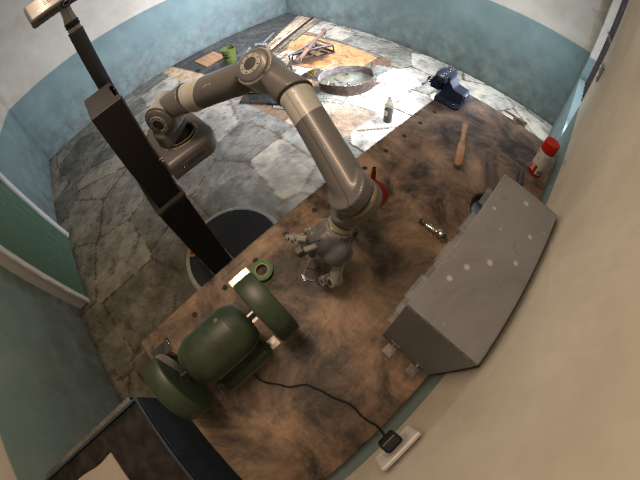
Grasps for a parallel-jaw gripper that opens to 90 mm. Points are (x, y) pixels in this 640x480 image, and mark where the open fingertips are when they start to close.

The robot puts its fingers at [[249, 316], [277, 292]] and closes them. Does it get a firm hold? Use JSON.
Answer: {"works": true}

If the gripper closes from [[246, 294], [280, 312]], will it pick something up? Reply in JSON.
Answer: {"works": false, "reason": "too_narrow"}

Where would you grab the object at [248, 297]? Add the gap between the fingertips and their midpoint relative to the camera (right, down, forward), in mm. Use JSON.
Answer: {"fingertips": [[250, 316], [277, 292]], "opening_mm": 73, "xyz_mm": [-113, 131, 577]}

